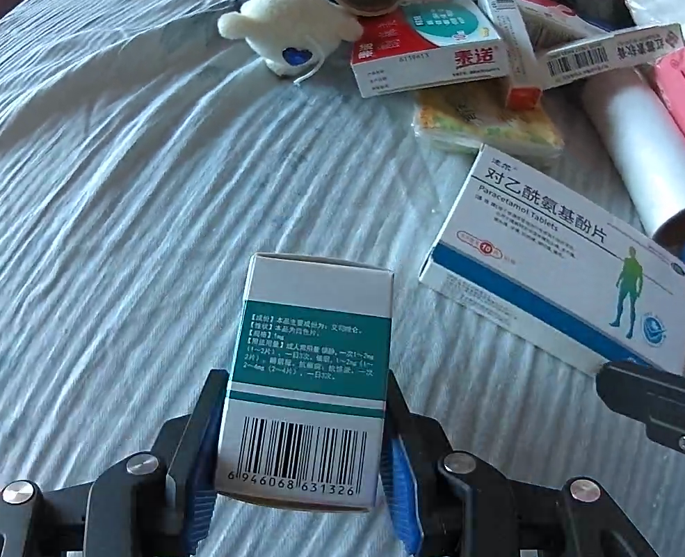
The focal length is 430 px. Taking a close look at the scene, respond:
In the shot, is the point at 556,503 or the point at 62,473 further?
the point at 62,473

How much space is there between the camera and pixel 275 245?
16.6cm

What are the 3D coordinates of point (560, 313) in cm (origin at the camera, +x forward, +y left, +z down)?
(13.9, -7.8, 1.3)

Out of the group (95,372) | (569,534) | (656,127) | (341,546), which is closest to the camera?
(569,534)

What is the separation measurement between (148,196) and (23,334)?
0.272 ft

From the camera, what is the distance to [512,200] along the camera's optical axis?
0.158 metres

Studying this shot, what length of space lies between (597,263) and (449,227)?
6.4cm

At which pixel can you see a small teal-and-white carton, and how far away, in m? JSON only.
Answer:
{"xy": [311, 351], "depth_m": 0.093}

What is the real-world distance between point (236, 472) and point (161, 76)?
0.223 meters

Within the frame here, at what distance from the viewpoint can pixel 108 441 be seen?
0.127m

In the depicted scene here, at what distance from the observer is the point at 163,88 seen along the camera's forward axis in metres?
0.209

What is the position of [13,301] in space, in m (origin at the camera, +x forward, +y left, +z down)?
(0.148, 0.143, 0.011)

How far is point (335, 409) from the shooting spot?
88 millimetres

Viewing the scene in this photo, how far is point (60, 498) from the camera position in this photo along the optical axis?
0.211 feet

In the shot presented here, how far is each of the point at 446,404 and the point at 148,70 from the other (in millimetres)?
238

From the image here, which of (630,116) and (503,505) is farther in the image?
(630,116)

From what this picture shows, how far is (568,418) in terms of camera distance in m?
0.140

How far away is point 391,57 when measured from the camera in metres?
0.170
